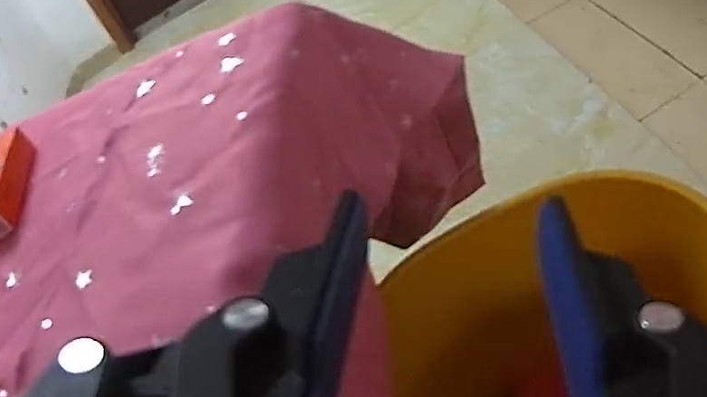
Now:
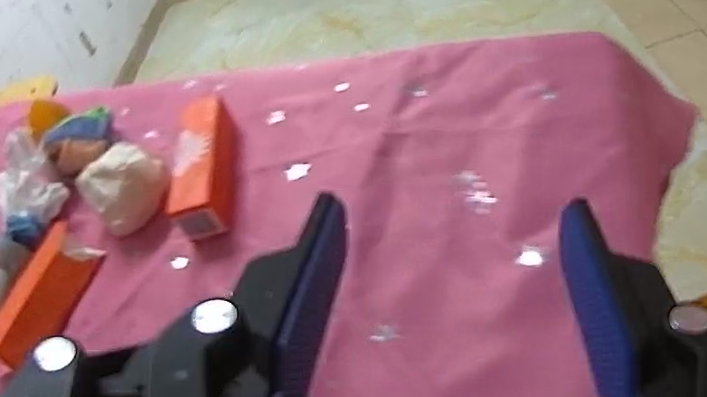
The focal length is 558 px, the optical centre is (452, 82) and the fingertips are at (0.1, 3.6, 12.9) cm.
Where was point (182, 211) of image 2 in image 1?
out of view
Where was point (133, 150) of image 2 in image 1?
out of view
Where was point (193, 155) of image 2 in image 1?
out of view
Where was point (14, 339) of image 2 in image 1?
out of view
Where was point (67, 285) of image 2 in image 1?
out of view
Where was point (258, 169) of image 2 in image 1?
[43, 177]
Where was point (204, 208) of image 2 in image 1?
out of view
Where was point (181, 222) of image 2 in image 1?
out of view
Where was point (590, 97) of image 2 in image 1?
[263, 57]
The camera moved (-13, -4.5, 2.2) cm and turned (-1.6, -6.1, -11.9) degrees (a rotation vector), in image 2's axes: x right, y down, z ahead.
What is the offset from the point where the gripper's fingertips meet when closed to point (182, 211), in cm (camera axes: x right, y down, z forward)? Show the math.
In image 1: out of view, so can't triangulate
Depth by eye ≈ 23.3 cm
Right of the camera ≈ -12.6 cm
Down from the camera ≈ 6.0 cm
From the fingertips = (right, down, depth) - fingertips = (-12.6, 6.0, 23.3) - (0.1, 3.6, 12.9) = (-12.7, 2.4, 10.4) cm
Is that point where the fingertips would close? no
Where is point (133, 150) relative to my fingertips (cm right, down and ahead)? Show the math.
In image 1: out of view, so can't triangulate
Depth by eye ≈ 27.0 cm
Right of the camera ≈ -17.6 cm
Down from the camera ≈ 3.8 cm
From the fingertips = (right, down, depth) - fingertips = (-17.6, 3.8, 27.0) - (0.1, 3.6, 12.9) = (-17.7, 0.2, 14.1) cm
Is that point where the fingertips would close? no
